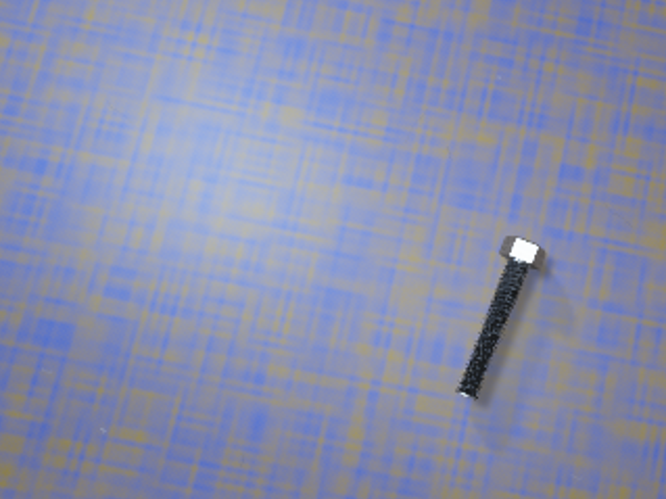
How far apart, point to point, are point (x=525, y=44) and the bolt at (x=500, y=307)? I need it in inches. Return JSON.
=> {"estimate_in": 3.7}
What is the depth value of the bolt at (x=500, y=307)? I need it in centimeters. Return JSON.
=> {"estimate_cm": 20.8}
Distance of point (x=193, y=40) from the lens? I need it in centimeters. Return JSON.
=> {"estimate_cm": 25.0}
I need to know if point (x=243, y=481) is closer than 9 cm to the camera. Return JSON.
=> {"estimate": false}
